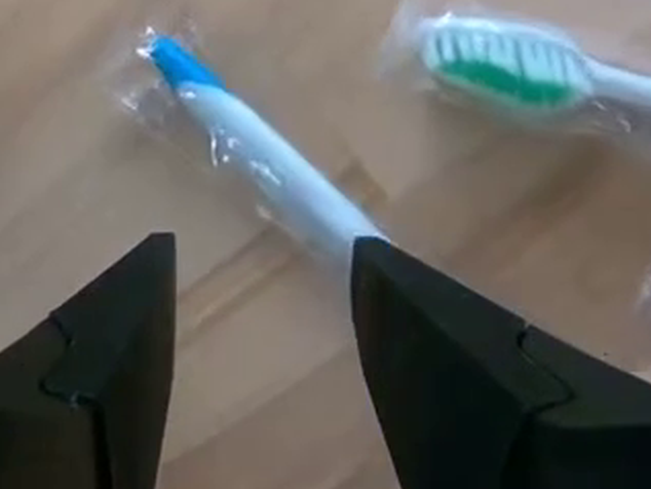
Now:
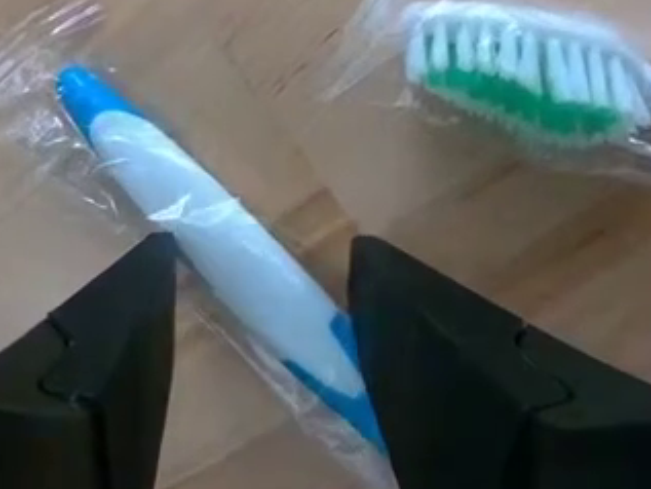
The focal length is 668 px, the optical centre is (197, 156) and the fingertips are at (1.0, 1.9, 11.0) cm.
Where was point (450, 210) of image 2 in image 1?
[458, 172]
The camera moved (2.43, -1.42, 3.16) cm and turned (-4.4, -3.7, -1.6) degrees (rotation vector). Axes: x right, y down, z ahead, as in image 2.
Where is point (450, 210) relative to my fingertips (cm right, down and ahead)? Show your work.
Same point in image 1: (458, 172)
Lens distortion: small
Without the rotation = (458, 172) rotated by (4.4, 3.7, 1.6) degrees = (509, 128)
Disparity in y = 128 − 210 = -82 px
Pixels from centre = 128 − 156 = -28 px
Depth = (focal length × move down − pixels from centre × move ahead) ÷ disparity = (668 × (-1.42) − (-28) × 3.16) ÷ (-82) = (-948.56 − (-88.48)) ÷ (-82) = -860.08 ÷ (-82) = 10.5 cm
Right of the camera = (x − centre x) × depth ÷ focal length = (450 − 197) × 10.5 ÷ 668 = 4.0 cm
Down from the camera = (y − centre y) × depth ÷ focal length = (210 − 156) × 10.5 ÷ 668 = 0.8 cm
From the fingertips = (right, down, depth) − fingertips = (4.0, 0.8, 10.5) − (1.0, 1.9, 11.0) = (3.0, -1.1, -0.5) cm
Between the fingers? maybe
